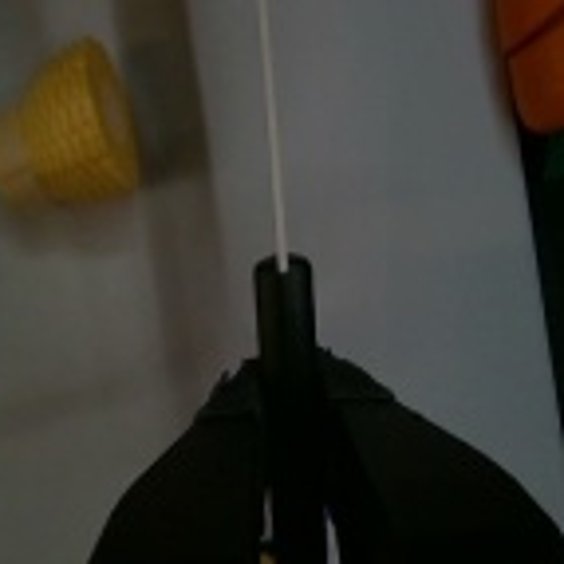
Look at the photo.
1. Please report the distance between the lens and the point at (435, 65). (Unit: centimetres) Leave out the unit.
22.6
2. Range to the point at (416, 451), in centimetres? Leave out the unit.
9.4
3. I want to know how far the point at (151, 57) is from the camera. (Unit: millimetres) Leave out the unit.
222
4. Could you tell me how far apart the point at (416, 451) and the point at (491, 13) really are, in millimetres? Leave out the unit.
171
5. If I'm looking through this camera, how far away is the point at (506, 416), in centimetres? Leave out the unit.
22.2
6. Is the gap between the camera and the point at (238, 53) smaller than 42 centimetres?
Yes.
